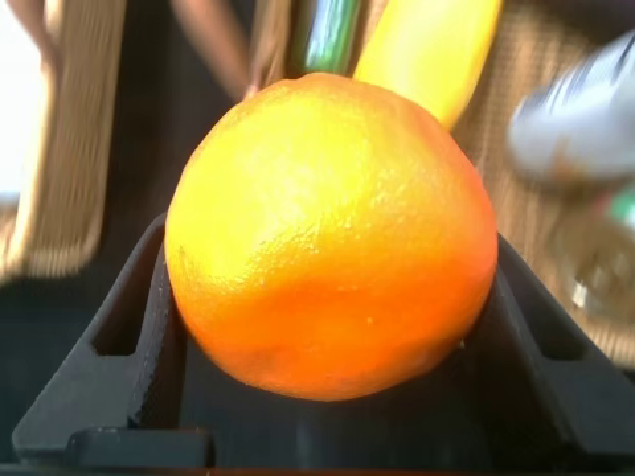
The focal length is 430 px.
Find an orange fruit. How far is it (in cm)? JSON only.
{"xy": [331, 236], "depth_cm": 7.3}
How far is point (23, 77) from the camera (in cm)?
21.0
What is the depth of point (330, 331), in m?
0.081
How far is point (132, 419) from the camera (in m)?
0.068
